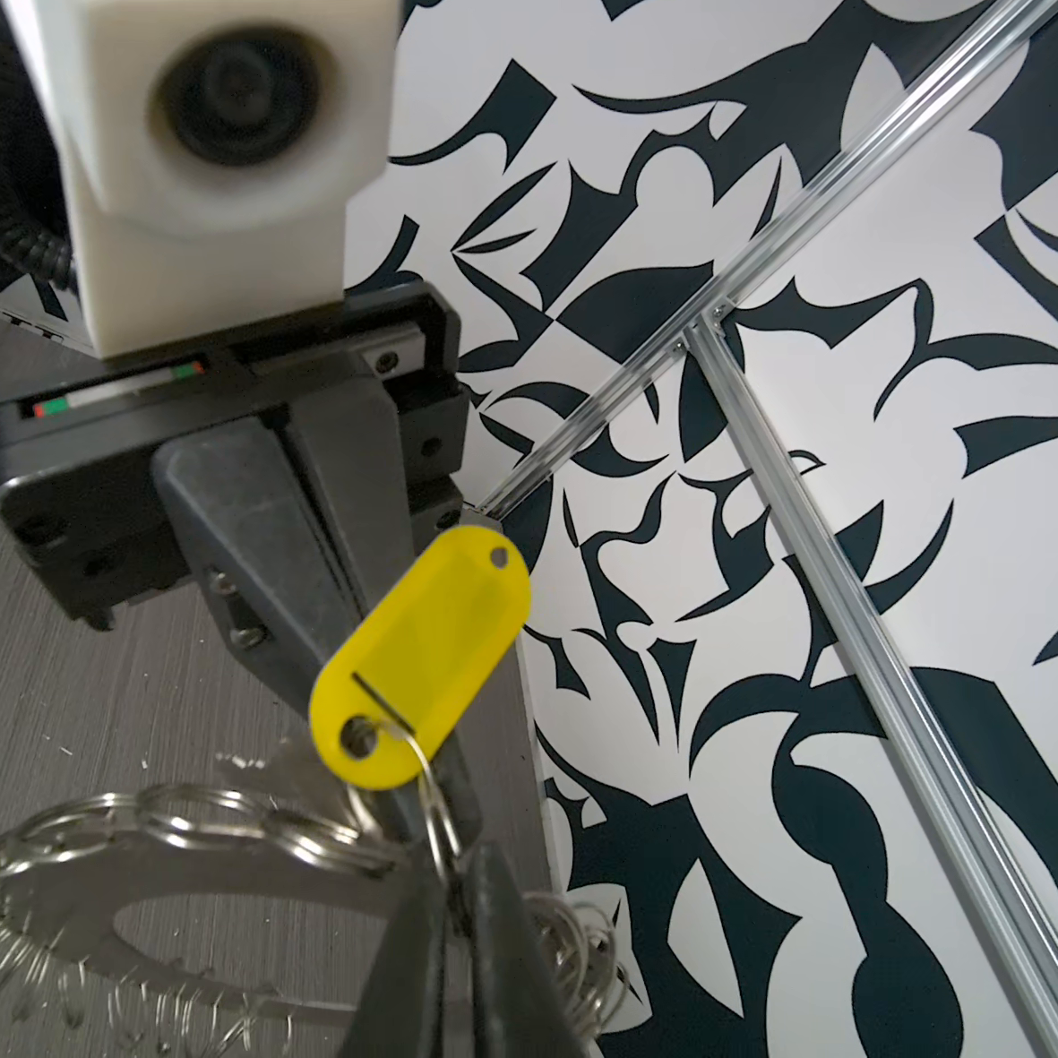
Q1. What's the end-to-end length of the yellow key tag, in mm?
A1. Around 48 millimetres long.

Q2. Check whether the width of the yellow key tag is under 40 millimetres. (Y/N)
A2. Y

